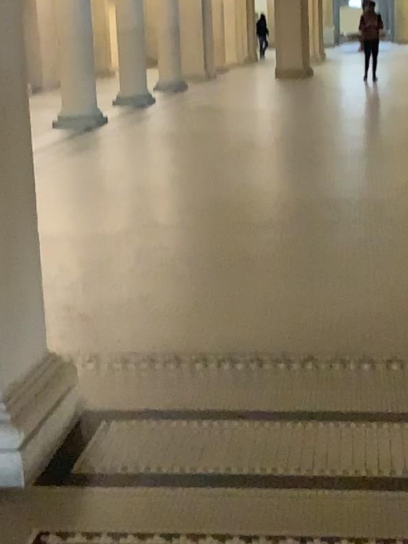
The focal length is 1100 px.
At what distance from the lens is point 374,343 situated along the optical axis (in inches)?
189

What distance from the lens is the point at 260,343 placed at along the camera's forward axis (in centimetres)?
491

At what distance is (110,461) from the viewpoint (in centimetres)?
391

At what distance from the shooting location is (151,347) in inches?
194

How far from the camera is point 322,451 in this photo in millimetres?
3892

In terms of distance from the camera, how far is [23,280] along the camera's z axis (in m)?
3.88

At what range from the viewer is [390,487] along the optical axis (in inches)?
142
